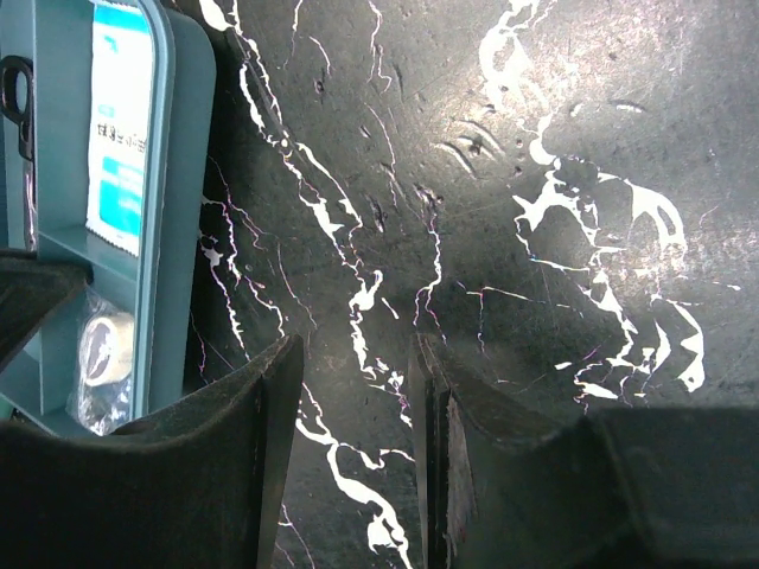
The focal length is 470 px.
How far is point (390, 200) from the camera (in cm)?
18.9
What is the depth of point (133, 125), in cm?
19.8
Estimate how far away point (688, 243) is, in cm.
15.7
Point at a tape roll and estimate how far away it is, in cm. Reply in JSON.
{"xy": [107, 343], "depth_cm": 22.2}
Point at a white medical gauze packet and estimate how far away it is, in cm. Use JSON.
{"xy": [122, 48], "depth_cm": 19.3}
